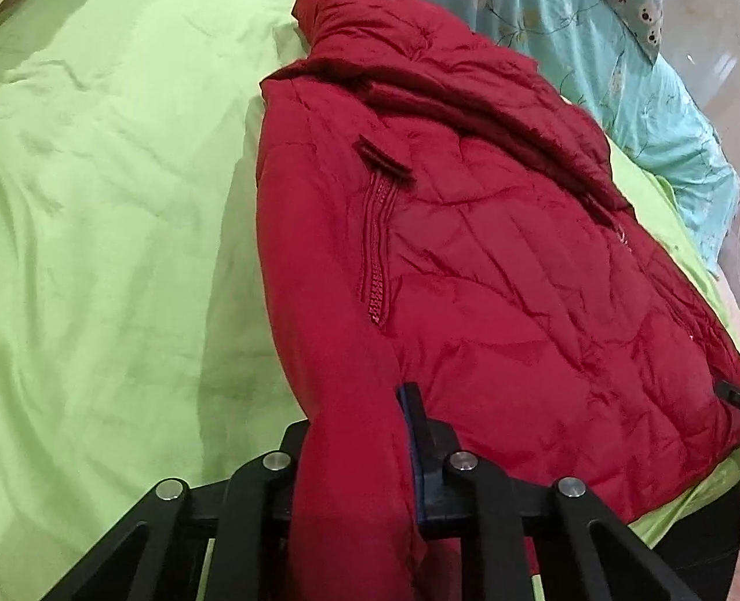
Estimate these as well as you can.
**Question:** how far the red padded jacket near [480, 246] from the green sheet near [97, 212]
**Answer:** 21.3 centimeters.

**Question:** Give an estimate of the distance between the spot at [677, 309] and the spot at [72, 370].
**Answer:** 49.5 centimeters.

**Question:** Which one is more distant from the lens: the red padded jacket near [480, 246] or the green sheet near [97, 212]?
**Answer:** The red padded jacket.

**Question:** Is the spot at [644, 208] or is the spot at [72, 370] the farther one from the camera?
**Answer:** The spot at [644, 208].

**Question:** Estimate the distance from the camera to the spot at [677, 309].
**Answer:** 28.9 centimeters.

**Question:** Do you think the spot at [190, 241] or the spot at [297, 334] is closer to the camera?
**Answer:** The spot at [297, 334].

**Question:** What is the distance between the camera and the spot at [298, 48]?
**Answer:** 30.6 centimeters.

